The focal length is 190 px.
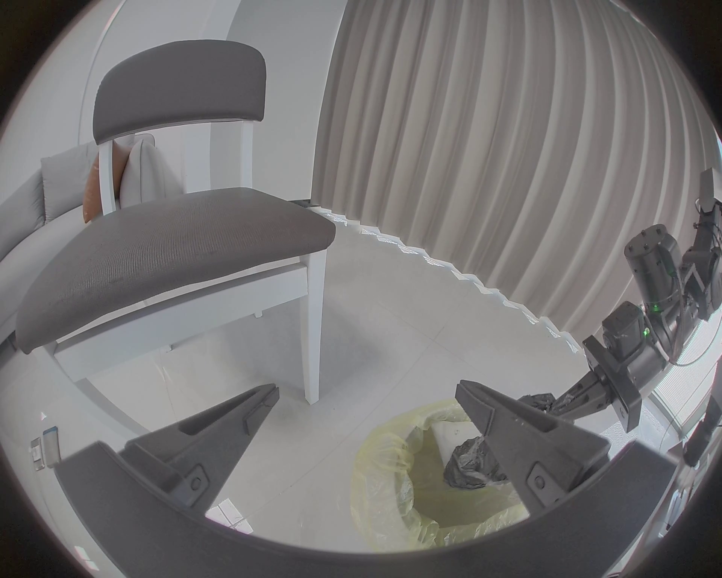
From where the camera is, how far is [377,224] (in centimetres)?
160.4

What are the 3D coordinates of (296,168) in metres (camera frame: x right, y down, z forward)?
(-0.648, -1.170, 1.656)

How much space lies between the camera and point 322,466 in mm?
325

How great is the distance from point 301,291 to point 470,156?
125.8 centimetres

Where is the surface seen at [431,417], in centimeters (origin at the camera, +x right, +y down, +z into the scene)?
(9.8, 18.5, 24.0)

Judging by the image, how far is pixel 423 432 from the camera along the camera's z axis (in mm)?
229

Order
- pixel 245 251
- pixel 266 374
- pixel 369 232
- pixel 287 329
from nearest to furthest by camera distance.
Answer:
pixel 245 251 → pixel 266 374 → pixel 287 329 → pixel 369 232

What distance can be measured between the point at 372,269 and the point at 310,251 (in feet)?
2.934

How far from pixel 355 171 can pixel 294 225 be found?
1560 millimetres

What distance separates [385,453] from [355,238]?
138.7 centimetres

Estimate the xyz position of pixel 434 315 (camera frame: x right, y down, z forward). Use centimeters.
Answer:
(31.6, 11.7, 83.2)

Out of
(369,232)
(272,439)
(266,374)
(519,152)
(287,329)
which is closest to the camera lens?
(272,439)

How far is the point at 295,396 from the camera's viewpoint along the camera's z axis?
17.72 inches

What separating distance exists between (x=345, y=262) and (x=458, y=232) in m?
0.760

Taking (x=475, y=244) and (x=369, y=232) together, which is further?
(x=369, y=232)

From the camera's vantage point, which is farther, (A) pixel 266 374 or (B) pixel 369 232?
(B) pixel 369 232

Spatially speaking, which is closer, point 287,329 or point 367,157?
point 287,329

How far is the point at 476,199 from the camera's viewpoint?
1036 millimetres

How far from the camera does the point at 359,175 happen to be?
1.476 m

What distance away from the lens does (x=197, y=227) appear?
0.152 metres

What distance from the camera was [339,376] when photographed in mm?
524

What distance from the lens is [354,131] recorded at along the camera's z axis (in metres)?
1.374

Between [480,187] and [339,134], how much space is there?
4.284ft
